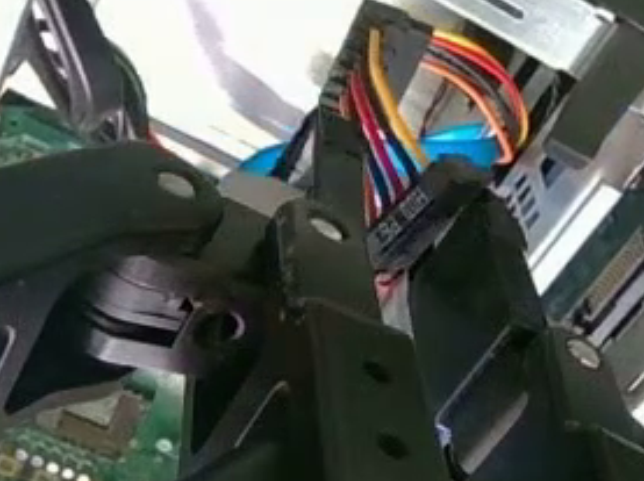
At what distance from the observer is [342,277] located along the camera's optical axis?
0.114 m

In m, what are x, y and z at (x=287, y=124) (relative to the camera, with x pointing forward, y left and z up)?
(0.344, 0.013, 0.043)

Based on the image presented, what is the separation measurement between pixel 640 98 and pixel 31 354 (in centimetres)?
10.8

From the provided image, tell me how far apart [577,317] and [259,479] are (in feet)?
0.432

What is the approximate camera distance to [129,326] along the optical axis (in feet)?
0.372

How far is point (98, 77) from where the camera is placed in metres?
0.209

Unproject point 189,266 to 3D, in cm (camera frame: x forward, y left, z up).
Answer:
(11.5, 1.6, -0.3)

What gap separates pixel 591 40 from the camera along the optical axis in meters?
0.150

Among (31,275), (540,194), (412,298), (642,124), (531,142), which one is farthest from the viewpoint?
(531,142)

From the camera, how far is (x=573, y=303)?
0.659 feet

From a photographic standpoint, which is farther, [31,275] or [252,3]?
[252,3]

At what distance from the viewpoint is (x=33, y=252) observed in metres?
0.092

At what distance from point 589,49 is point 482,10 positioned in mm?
20

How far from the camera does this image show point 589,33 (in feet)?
0.488

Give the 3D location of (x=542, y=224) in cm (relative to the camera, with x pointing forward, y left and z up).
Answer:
(20.8, -5.0, 0.4)

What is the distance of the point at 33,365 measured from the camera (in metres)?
0.102

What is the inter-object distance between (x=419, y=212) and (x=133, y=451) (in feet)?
0.951

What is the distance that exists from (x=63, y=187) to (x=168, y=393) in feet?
0.976

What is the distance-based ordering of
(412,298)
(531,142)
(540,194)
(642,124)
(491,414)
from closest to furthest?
(491,414) → (412,298) → (642,124) → (540,194) → (531,142)

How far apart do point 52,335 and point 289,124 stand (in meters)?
0.246

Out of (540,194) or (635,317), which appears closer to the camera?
(635,317)

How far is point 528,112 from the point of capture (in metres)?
0.230
